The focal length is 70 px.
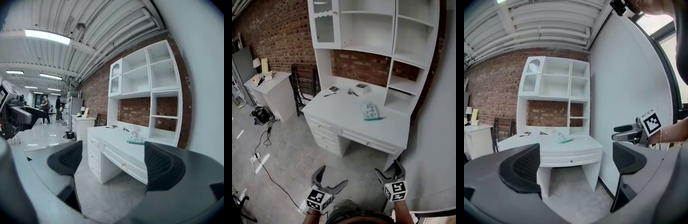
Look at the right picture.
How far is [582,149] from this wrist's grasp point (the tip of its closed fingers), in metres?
0.495

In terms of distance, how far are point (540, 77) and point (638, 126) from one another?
1071 mm

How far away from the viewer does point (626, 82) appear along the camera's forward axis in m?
0.551

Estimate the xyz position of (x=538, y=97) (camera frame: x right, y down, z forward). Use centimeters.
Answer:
(-53.4, -20.0, 85.4)

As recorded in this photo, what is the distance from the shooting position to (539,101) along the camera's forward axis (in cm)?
107.2

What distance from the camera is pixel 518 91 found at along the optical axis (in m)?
0.716

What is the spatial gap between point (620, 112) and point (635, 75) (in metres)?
0.401

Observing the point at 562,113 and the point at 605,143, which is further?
the point at 562,113

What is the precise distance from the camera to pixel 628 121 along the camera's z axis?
0.533m

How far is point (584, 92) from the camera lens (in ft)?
3.641

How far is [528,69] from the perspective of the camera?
29.50 inches

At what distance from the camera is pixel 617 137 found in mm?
206

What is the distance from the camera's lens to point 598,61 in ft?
3.364

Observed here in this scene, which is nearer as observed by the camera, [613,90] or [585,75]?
[613,90]

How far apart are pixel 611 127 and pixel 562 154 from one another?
623 mm

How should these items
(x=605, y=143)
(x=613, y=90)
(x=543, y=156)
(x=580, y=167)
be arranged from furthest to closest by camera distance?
(x=580, y=167) → (x=605, y=143) → (x=613, y=90) → (x=543, y=156)

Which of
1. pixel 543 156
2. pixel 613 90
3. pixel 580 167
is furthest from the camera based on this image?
pixel 580 167

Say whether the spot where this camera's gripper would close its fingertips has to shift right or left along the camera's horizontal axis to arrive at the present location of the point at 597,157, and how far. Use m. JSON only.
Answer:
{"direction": "right", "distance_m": 0.191}

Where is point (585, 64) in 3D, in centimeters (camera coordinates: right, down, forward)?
(16.3, -80.2, 96.9)

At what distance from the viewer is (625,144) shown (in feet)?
0.205

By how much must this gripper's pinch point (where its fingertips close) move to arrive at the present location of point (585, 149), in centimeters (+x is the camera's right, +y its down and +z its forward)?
(7.4, 27.2, 41.6)

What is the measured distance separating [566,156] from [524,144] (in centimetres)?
40.7

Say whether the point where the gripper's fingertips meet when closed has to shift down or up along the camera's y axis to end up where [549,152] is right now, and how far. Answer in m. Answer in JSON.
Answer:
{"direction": "down", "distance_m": 0.265}

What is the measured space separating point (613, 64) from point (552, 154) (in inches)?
47.87

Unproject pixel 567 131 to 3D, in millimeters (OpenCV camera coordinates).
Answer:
(-118, 264, 895)

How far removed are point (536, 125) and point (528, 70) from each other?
884 mm
